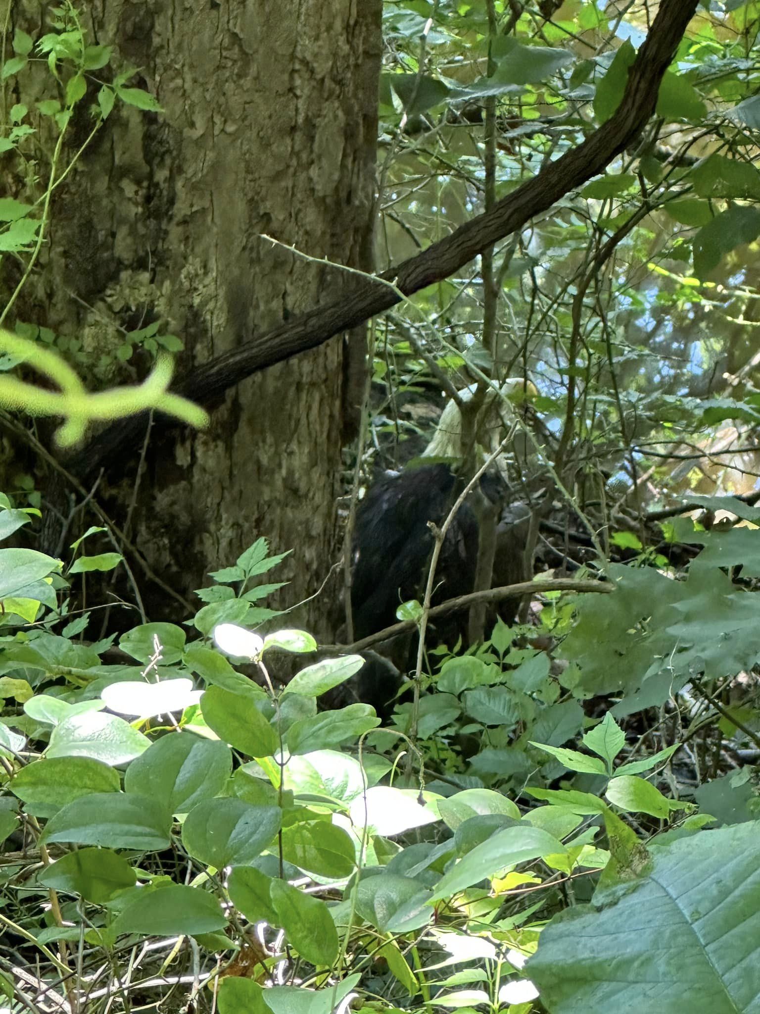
How far would I have to move to get from the point at column 275, row 3 to the fallen branch at column 472, row 599 in a straight line (cm)? Tell me briefly. I get 133 centimetres.
How far away from the viewer does the broad green leaf at column 497, row 858 sit (cm)? Tell me briefly. 117 centimetres.
Find the distance between the fallen branch at column 472, row 599 and the camera. (in cm) Tell me briefly. Around 210 centimetres.
depth from camera for the point at column 498, row 703
(in cm) Tell me briefly. That's 215 centimetres.
Report the depth value at the point at column 275, row 3. (in cm) Tell me briefly. Roughly 252 centimetres.
From this vantage point, how far off is the point at column 161, row 575 (cm)? Tell me briefly. About 262 centimetres from the camera.
